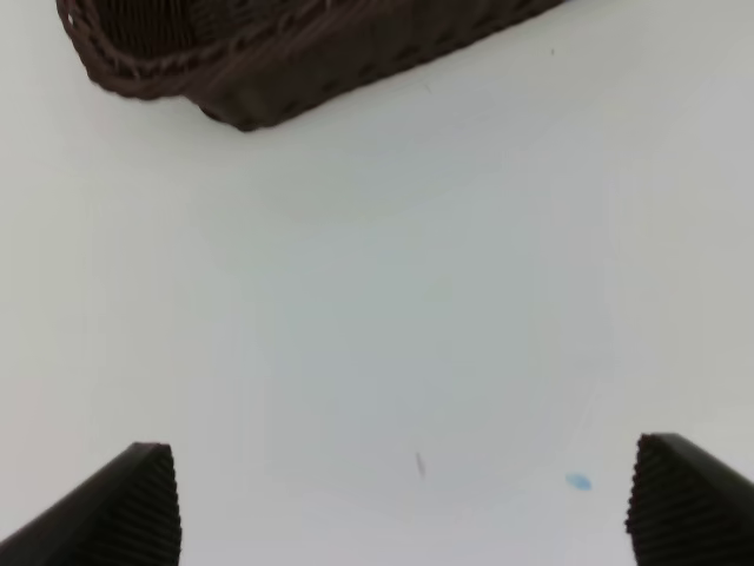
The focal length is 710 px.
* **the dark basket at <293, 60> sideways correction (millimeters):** left: 40
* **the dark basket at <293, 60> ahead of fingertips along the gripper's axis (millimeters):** 211
